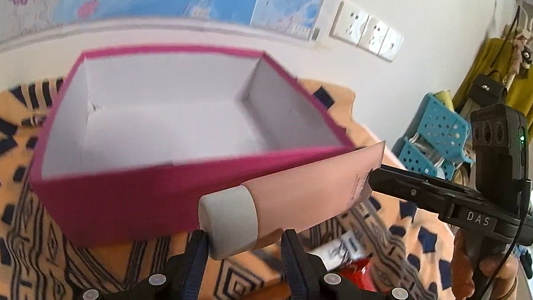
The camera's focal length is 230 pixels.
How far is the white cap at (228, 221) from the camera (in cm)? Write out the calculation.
Physical size ≈ 3.4 cm
Endpoints: (220, 190), (237, 253)
Apparent size = √((237 - 220)² + (253 - 190)²) = 65 px
Distance from the camera = focal length · physical size / apparent size = 230 · 3.4 / 65 = 12.0 cm
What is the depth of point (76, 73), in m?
0.21
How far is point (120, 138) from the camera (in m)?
0.28
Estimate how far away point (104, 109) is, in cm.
30.8
